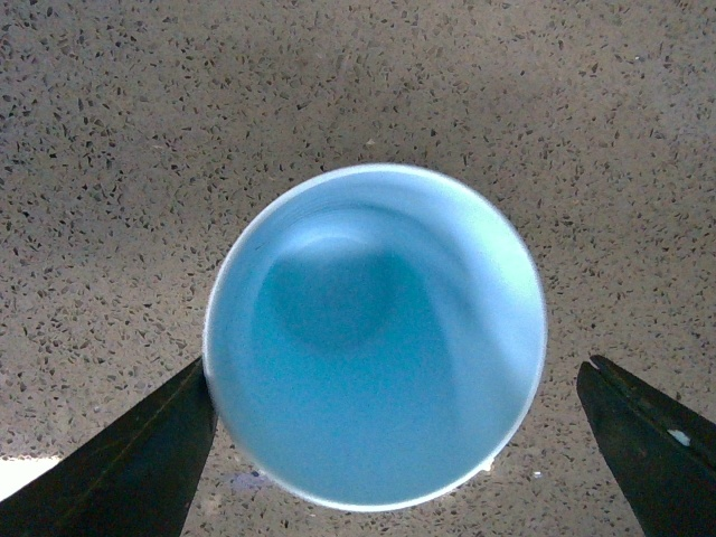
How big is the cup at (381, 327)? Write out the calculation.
Real span ~ 7.3 cm
Opposite edges: (269, 477), (480, 196)
Span in the image = sqrt((480 - 269)**2 + (477 - 196)**2) = 351 px
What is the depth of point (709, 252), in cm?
20.1
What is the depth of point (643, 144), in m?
0.193
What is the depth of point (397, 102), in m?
0.178
